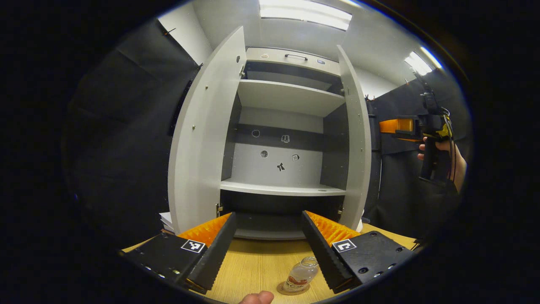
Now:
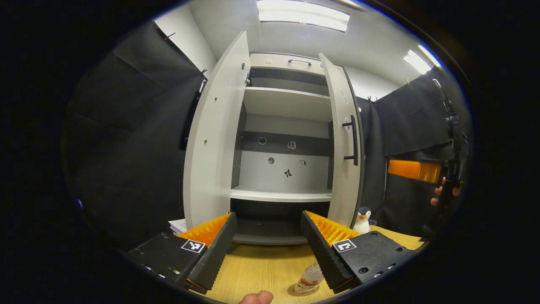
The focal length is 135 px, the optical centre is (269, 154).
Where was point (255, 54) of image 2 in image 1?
[252, 48]
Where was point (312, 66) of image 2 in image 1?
[308, 61]
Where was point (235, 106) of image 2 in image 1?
[228, 97]
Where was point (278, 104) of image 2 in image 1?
[273, 98]
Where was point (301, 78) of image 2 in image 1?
[297, 73]
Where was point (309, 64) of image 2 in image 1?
[305, 59]
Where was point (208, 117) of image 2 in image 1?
[198, 105]
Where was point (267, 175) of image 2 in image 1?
[260, 168]
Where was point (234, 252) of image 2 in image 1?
hidden
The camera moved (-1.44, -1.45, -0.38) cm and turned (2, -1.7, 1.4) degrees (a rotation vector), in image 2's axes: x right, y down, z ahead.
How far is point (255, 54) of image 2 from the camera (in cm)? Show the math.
In image 1: (252, 48)
Lens distortion: too large to triangulate
Depth by eye: about 51.4 cm
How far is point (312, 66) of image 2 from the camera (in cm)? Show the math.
In image 1: (308, 61)
Lens distortion: too large to triangulate
Depth by eye: about 50.9 cm
